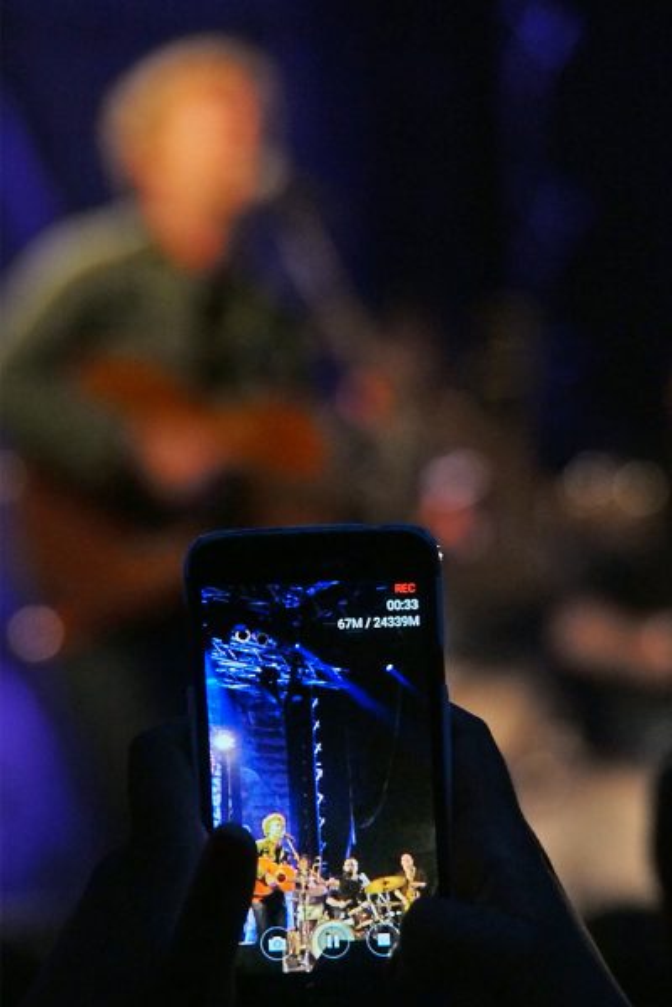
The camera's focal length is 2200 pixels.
would the acoustic guitar located at (150, 551) be more than 30 cm across
Write 1 for yes and 0 for no.
1

Estimate how far from the lens the acoustic guitar located at (150, 551) is. Measure in cm. Round it. Number only.
275

